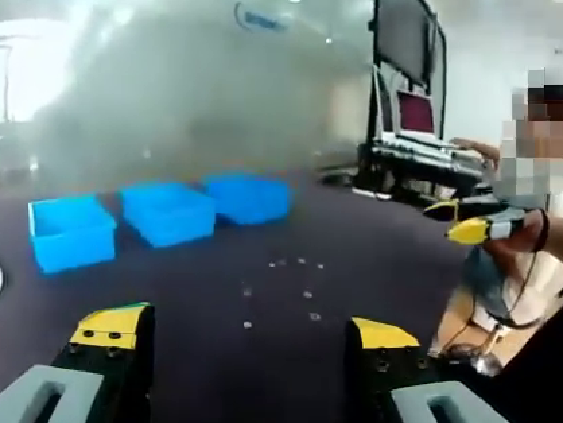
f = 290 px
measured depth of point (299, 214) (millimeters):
593
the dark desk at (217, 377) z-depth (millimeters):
198
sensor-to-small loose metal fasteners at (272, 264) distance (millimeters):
387
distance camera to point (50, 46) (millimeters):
395
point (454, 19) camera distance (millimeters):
2465
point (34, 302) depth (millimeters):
212
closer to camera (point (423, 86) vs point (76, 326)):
point (76, 326)
